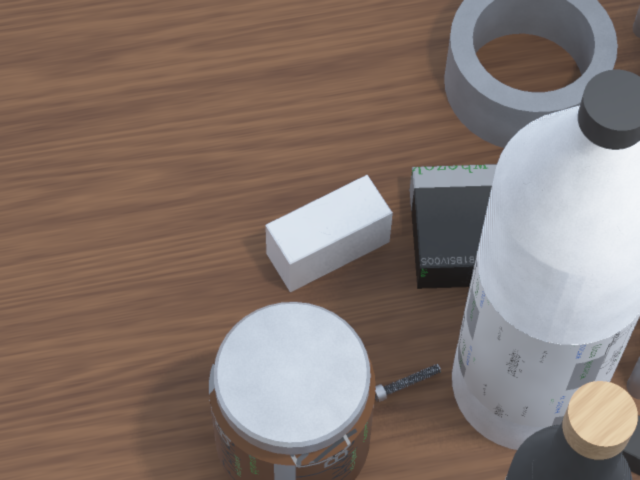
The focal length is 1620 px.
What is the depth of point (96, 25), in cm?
106.3
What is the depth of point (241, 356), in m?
0.848
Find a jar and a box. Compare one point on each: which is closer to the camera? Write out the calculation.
Jar: at (292, 396), depth ≈ 83.8 cm
Box: at (328, 233), depth ≈ 95.0 cm
Depths: 83.8 < 95.0
Closer to the camera: jar
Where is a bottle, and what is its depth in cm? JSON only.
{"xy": [554, 265], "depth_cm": 72.6}
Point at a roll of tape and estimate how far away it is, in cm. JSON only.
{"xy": [540, 18], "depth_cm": 104.6}
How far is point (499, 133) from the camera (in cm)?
101.1
